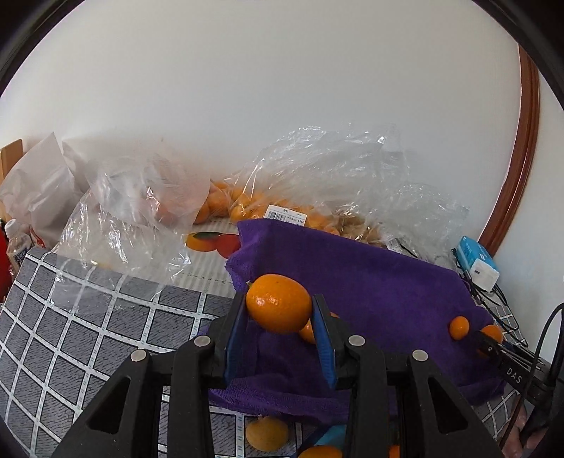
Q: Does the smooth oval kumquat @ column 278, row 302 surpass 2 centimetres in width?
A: yes
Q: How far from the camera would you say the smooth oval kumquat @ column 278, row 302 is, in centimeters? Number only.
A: 10.2
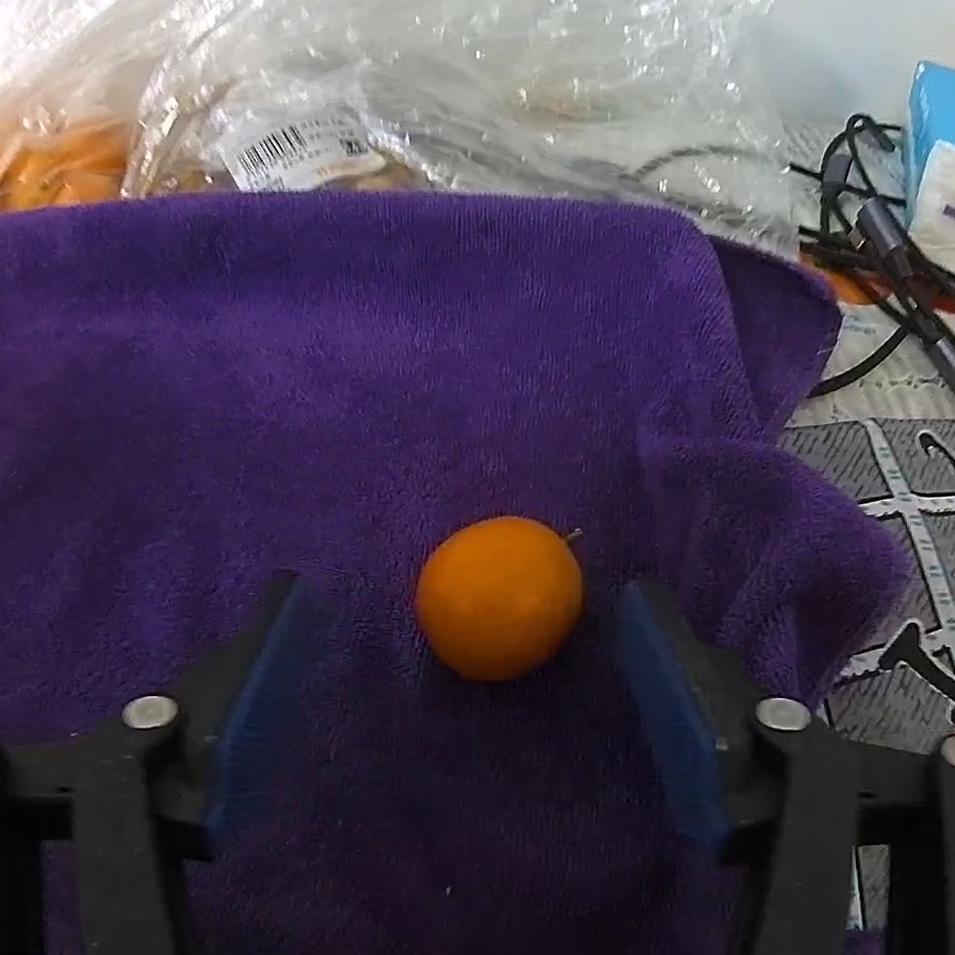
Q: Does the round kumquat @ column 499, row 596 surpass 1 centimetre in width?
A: yes
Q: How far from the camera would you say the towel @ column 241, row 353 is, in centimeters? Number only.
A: 18.6
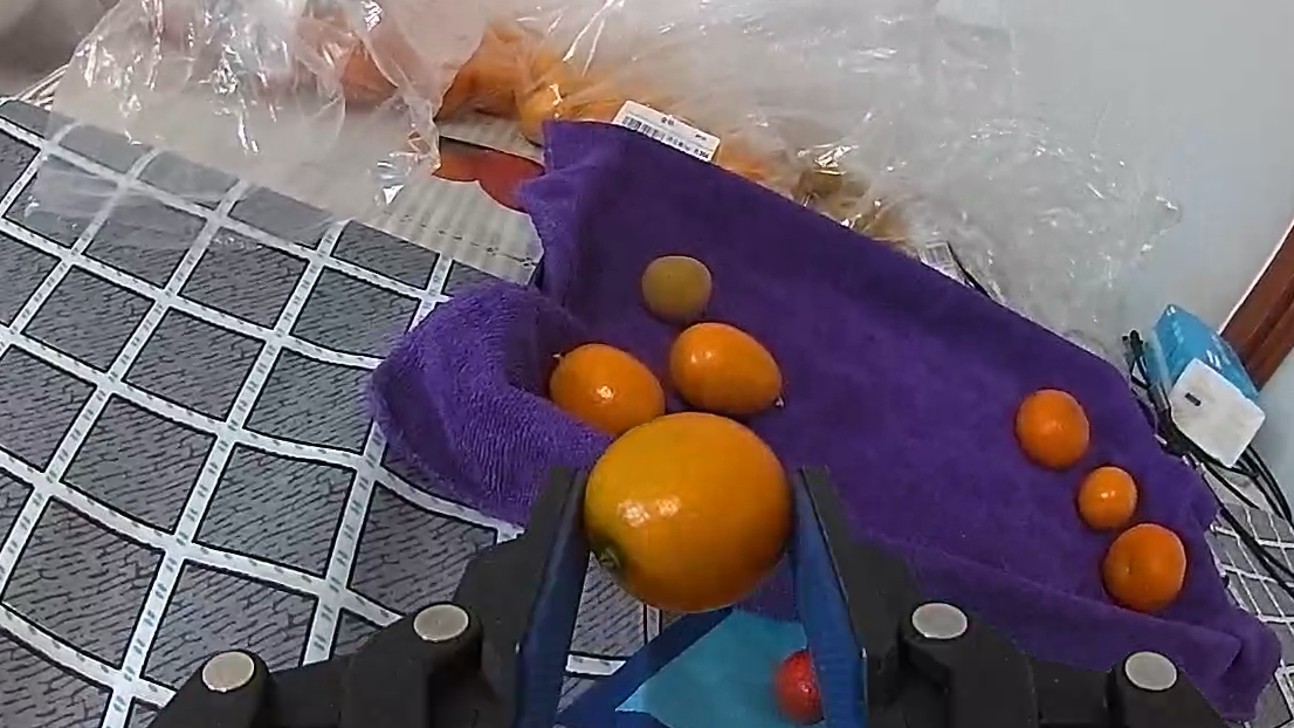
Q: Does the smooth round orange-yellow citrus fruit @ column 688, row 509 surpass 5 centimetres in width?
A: no
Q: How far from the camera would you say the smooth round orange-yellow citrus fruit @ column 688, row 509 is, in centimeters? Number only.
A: 10.2
